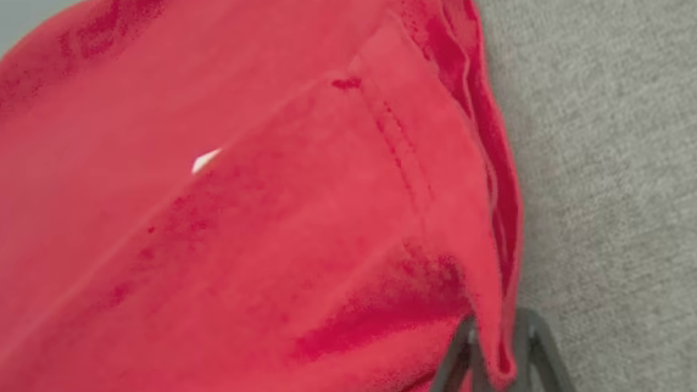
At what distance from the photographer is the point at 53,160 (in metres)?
0.231

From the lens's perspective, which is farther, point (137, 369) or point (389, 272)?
point (137, 369)

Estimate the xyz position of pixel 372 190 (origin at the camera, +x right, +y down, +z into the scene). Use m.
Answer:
(0.006, -0.001, 0.139)

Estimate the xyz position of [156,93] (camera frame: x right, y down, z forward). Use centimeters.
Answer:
(-6.1, -3.2, 21.9)

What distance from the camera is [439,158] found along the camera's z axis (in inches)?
4.97

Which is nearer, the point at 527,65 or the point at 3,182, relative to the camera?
the point at 527,65

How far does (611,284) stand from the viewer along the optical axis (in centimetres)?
10.7

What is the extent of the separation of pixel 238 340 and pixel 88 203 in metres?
0.087

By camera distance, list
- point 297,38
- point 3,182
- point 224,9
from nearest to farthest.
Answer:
1. point 297,38
2. point 224,9
3. point 3,182

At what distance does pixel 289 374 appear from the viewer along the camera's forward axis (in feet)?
0.425

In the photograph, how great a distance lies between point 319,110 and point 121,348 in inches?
2.96

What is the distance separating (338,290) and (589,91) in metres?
0.072

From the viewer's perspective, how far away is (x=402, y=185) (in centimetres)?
13.4

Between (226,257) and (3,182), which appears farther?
(3,182)

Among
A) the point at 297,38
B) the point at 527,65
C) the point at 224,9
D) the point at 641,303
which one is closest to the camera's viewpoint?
the point at 641,303

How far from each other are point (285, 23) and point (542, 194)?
0.107 meters

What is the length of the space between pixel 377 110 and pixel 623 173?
59 millimetres

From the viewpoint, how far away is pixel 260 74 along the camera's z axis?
0.626 feet

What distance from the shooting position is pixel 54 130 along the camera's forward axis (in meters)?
0.244

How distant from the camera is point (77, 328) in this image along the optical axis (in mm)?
162

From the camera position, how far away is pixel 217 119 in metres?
0.190

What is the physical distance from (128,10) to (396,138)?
0.158m

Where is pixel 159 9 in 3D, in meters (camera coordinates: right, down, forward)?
(-0.067, -0.067, 0.251)
